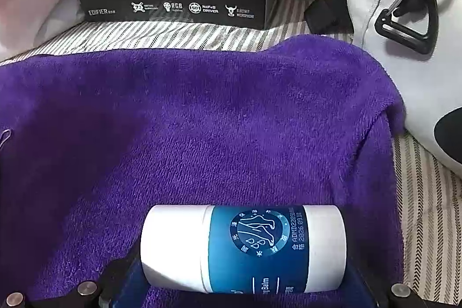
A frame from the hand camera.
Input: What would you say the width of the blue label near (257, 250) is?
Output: About 34 mm
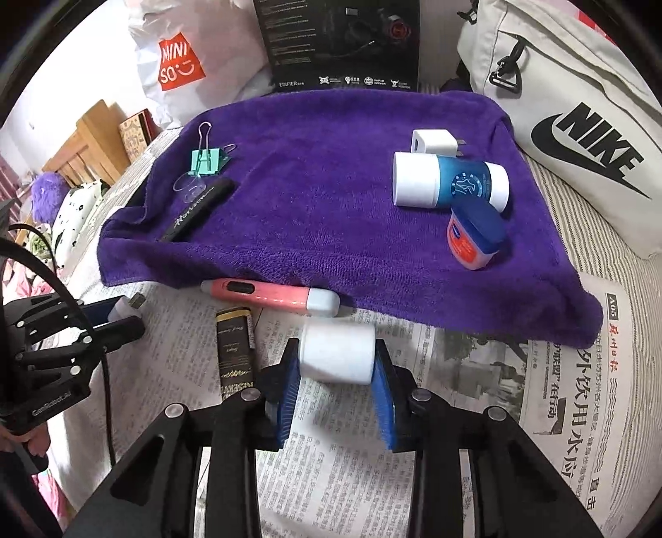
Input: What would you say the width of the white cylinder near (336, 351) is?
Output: About 32 mm
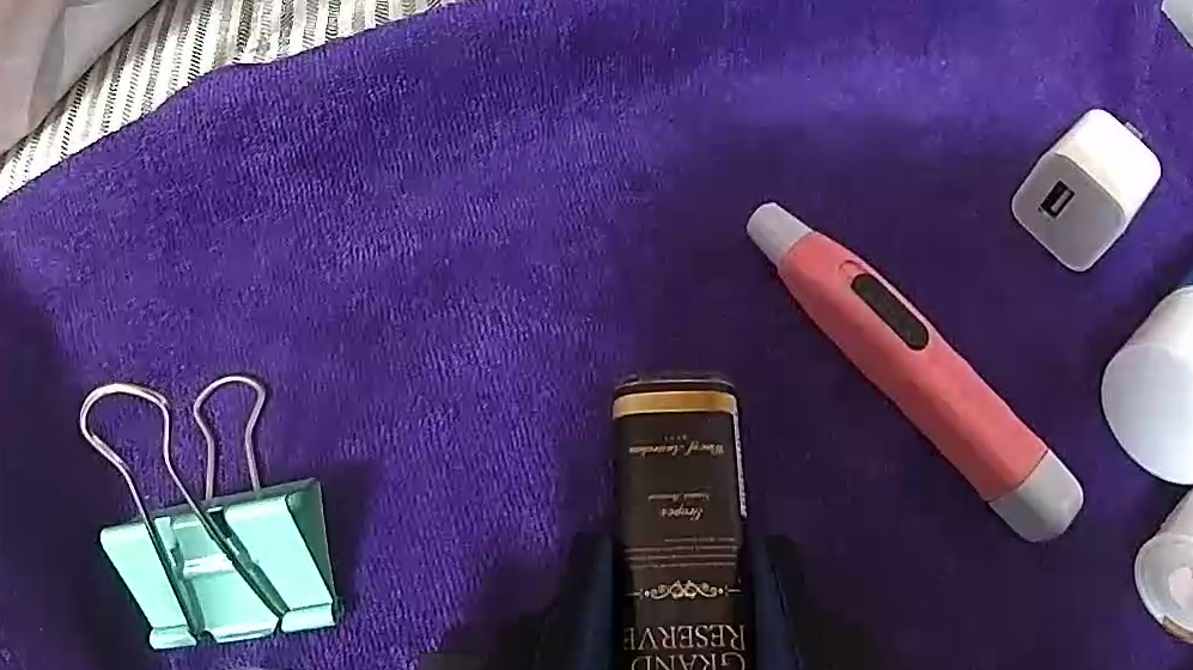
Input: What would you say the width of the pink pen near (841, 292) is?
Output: About 15 mm
